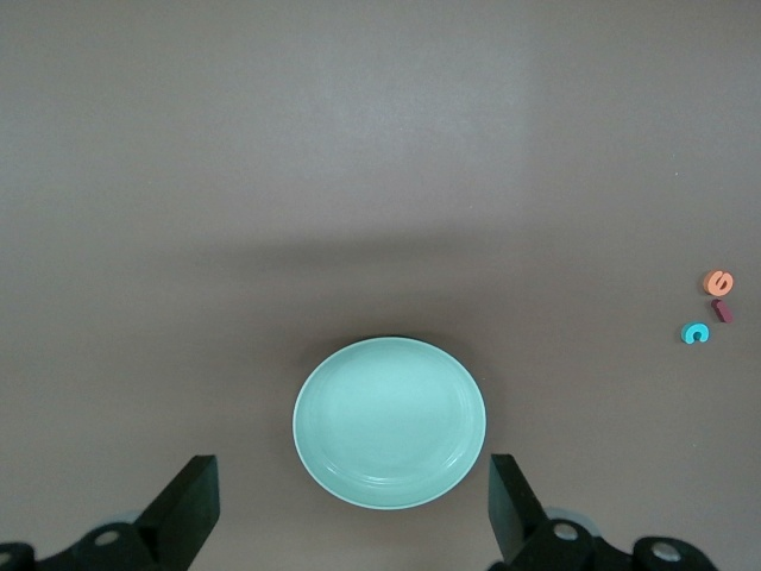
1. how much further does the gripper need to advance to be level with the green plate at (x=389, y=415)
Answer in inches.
12.5 inches.
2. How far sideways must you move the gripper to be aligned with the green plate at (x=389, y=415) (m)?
0.015 meters right.
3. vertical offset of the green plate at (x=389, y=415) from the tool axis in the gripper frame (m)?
0.099 meters down.
